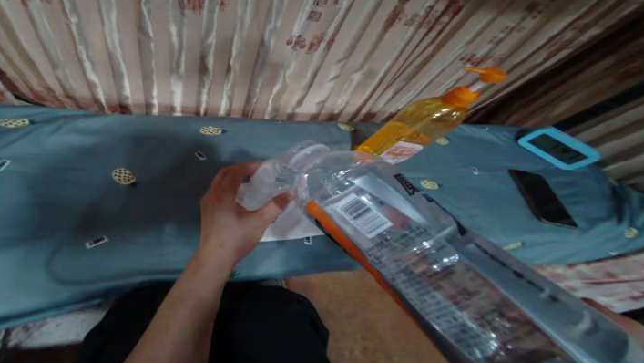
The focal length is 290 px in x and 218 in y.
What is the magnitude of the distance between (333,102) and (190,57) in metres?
0.43

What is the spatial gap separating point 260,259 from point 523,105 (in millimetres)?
1225

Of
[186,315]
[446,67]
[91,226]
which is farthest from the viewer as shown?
[446,67]

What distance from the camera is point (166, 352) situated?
0.777 ft

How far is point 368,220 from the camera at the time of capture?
0.670 ft

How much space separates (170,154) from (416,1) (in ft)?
2.16

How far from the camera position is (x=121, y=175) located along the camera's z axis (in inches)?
14.89

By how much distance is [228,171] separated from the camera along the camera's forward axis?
0.982 ft

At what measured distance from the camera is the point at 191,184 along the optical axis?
425mm

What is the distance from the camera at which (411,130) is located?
0.52 m

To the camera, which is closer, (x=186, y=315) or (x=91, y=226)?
(x=186, y=315)

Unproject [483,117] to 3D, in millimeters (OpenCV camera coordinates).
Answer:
(642, -366, 1362)

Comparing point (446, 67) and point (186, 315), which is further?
point (446, 67)

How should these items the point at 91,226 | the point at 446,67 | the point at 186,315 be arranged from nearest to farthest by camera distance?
1. the point at 186,315
2. the point at 91,226
3. the point at 446,67

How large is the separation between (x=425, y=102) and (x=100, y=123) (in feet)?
1.73

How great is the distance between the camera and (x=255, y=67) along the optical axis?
63.9 centimetres

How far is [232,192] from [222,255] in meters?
0.08

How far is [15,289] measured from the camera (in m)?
0.27

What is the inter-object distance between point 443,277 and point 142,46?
2.306 feet

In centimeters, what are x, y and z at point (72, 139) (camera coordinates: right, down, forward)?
(-38.0, -8.0, 36.6)

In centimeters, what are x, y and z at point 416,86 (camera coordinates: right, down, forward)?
(29.7, -41.3, 99.4)

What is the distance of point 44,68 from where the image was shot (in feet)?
1.66

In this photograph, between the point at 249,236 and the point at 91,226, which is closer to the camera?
the point at 249,236
